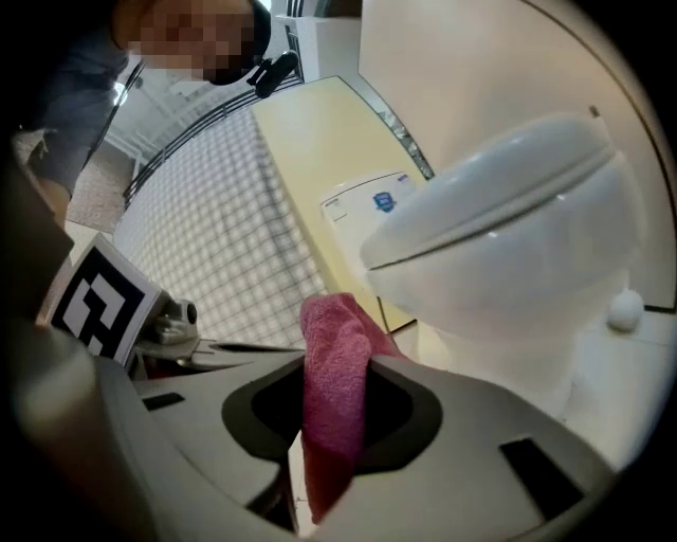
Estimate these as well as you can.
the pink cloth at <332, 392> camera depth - 7.6 centimeters
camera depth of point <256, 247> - 69.5 centimeters
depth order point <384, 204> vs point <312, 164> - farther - point <312, 164>
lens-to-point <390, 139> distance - 68.9 centimeters
